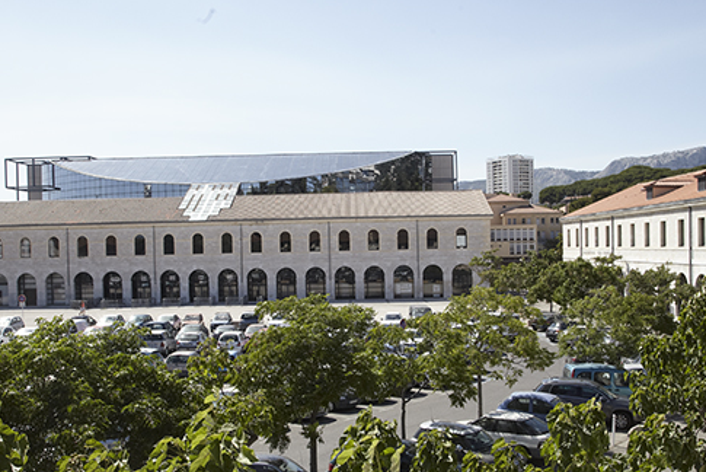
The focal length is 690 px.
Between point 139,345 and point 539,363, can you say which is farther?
point 539,363

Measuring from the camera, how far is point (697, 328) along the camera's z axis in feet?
32.1

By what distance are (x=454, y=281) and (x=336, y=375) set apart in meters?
48.2

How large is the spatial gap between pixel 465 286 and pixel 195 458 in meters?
60.9

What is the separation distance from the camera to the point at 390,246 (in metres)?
64.0

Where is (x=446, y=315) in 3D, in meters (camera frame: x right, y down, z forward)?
(2.92, 2.49, 21.55)

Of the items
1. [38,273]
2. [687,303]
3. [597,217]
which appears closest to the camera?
[687,303]

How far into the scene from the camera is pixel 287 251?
64.6 metres

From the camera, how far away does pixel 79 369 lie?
1069 centimetres

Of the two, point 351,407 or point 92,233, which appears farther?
point 92,233

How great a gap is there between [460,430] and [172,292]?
52.6 m

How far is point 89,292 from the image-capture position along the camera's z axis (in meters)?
65.4

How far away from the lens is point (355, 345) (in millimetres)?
16578

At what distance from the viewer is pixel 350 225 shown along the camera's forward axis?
211 ft

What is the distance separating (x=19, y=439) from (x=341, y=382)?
427 inches

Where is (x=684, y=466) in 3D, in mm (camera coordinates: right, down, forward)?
(3772, 2620, 7673)

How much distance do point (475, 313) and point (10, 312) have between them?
170 feet

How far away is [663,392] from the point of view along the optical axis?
961 cm

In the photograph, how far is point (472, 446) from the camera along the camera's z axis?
15844mm

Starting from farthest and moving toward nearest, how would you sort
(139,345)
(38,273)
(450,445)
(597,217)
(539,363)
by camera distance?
(38,273)
(597,217)
(539,363)
(139,345)
(450,445)

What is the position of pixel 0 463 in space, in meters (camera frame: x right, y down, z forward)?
(-2.54, 1.65, 5.02)

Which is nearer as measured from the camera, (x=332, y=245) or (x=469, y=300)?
(x=469, y=300)

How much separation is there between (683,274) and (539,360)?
68.3 ft
